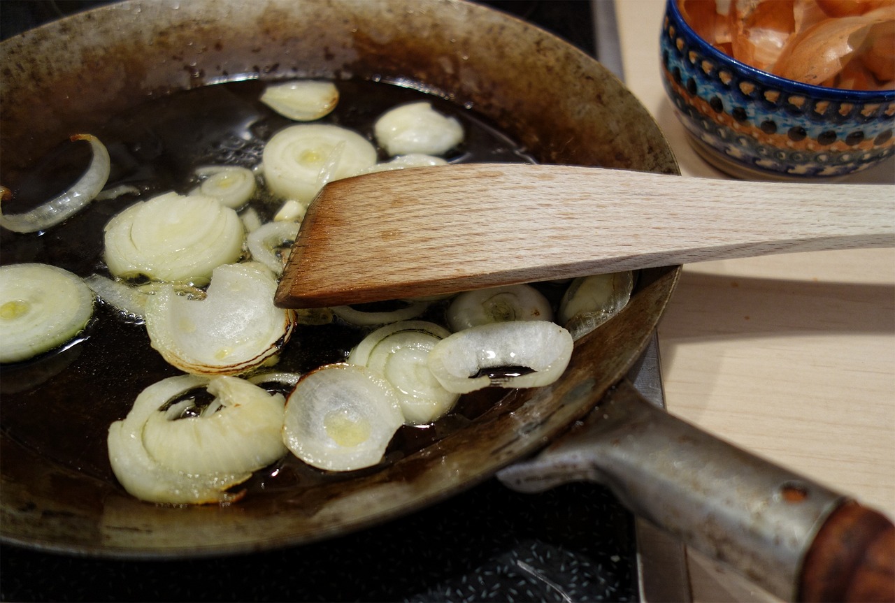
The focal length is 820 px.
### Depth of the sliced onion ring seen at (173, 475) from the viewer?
I'd say 22.9 cm.

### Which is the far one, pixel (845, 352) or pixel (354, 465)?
The farther one is pixel (845, 352).

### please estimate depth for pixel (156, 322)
26.3 cm.

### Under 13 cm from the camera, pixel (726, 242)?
No.

